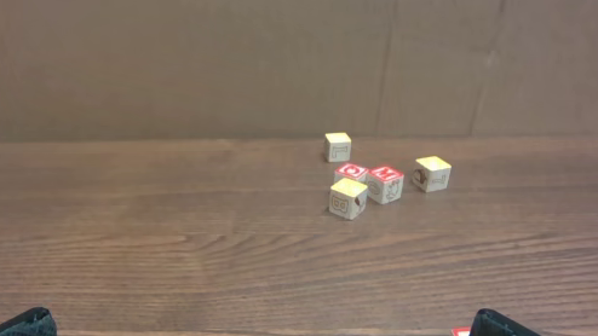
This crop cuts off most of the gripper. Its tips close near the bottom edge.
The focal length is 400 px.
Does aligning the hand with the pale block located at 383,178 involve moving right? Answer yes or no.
yes
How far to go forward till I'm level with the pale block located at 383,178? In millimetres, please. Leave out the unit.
327
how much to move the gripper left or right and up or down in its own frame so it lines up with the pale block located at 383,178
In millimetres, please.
right: 140 / down: 106
